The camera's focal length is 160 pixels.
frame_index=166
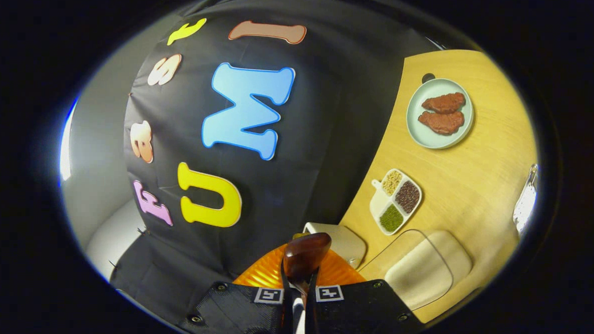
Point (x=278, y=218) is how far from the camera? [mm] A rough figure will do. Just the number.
618
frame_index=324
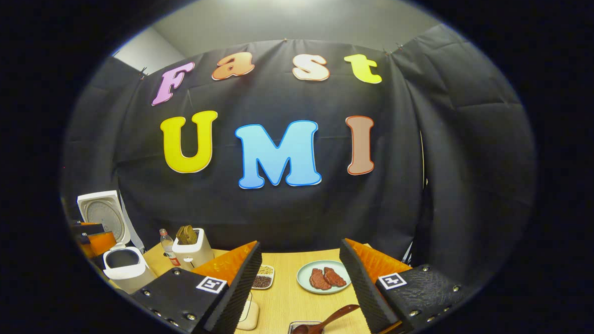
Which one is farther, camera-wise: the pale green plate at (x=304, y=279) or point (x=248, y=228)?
point (x=248, y=228)
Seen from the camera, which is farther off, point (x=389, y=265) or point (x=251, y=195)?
point (x=251, y=195)
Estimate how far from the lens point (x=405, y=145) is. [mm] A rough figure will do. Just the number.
653
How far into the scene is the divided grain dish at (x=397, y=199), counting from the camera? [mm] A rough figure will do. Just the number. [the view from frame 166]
343
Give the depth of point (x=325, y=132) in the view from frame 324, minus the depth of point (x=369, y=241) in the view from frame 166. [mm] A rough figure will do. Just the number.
290
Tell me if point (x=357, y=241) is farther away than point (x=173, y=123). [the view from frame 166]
no
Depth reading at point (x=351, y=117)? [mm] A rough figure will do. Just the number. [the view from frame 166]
492
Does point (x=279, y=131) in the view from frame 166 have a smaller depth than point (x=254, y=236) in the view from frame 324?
yes
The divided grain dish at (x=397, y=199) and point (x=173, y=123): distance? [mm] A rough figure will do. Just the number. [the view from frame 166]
851
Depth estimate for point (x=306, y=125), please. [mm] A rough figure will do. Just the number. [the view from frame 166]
506
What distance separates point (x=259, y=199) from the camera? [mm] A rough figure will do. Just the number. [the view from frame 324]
660
